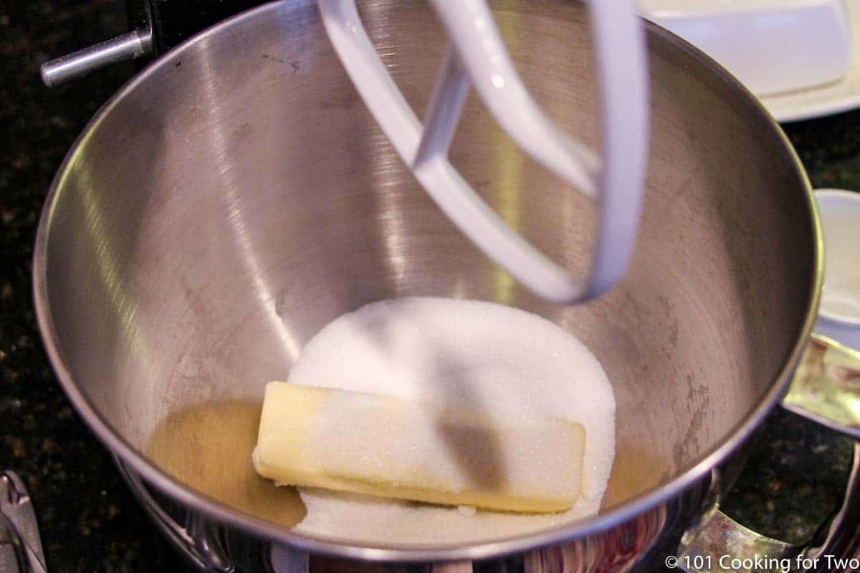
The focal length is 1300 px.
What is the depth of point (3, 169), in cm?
57.9
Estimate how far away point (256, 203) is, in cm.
50.0
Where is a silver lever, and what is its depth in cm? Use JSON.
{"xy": [96, 57], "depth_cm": 48.0}
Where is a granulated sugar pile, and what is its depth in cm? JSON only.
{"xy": [467, 380], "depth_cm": 50.5}
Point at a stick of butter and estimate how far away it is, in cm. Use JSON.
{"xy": [418, 449], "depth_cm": 45.8}
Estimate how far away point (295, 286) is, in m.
0.523
